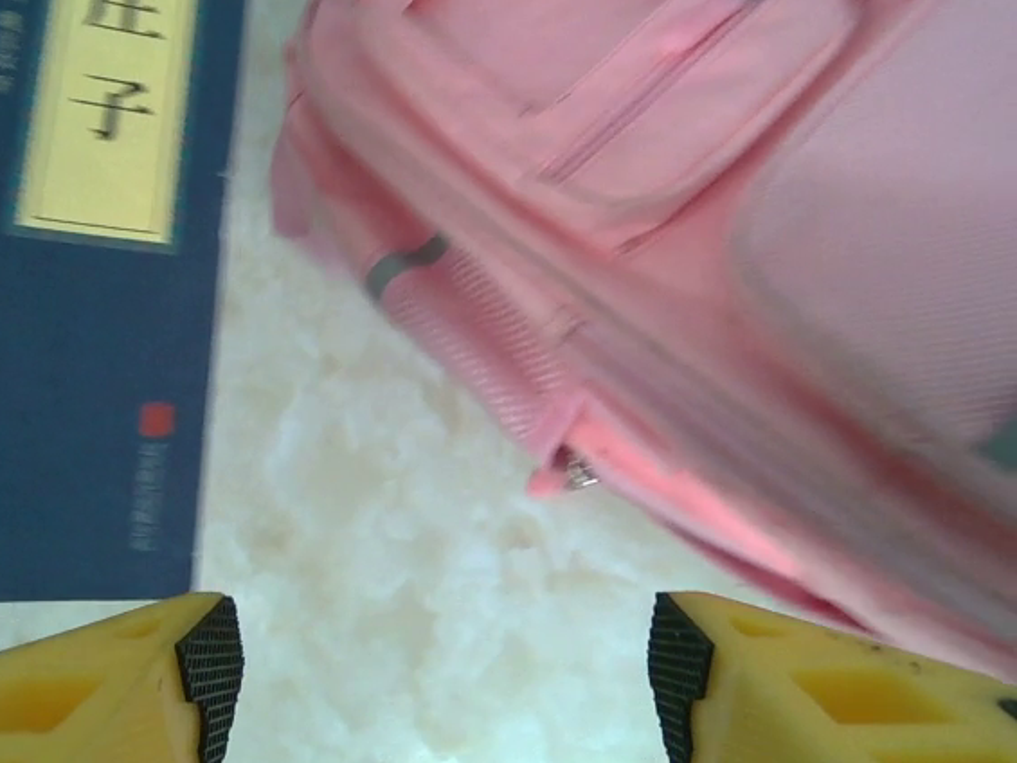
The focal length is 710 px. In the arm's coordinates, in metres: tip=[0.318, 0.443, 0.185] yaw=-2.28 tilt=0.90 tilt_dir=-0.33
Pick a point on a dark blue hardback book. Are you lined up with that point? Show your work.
Dark blue hardback book: pixel (51, 60)
Where the gripper would land if lowered straight down: (604, 627)
Error right in the picture ~ -0.093 m
Error up in the picture ~ 0.122 m
Picture right, in the arm's axes = (cos(yaw), sin(yaw)) = (cos(-2.28), sin(-2.28)) = (-0.651, -0.759)
Picture up, in the arm's axes = (-sin(yaw), cos(yaw)) = (0.759, -0.651)
Move = error right * picture right + error up * picture up = -0.093 * (-0.651, -0.759) + 0.122 * (0.759, -0.651) = (0.153, -0.009) m
New position = tip + move = (0.318, 0.443) + (0.153, -0.009) = (0.471, 0.434) m
Distance to move = sqrt(0.153**2 + (-0.009)**2) = 0.153 m
Lined up (within 0.02 m)? 0.153 >= 0.02, so no
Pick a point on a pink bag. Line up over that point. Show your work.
Pink bag: pixel (670, 177)
Where the gripper would land if lowered straight down: (604, 627)
Error right in the picture ~ 0.029 m
Error up in the picture ~ 0.123 m
Picture right, in the arm's axes = (cos(yaw), sin(yaw)) = (cos(-2.28), sin(-2.28)) = (-0.651, -0.759)
Picture up, in the arm's axes = (-sin(yaw), cos(yaw)) = (0.759, -0.651)
Move = error right * picture right + error up * picture up = 0.029 * (-0.651, -0.759) + 0.123 * (0.759, -0.651) = (0.074, -0.102) m
New position = tip + move = (0.318, 0.443) + (0.074, -0.102) = (0.392, 0.341) m
Distance to move = sqrt(0.074**2 + (-0.102)**2) = 0.126 m
Lined up before the move (within 0.02 m)? 0.126 >= 0.02, so no
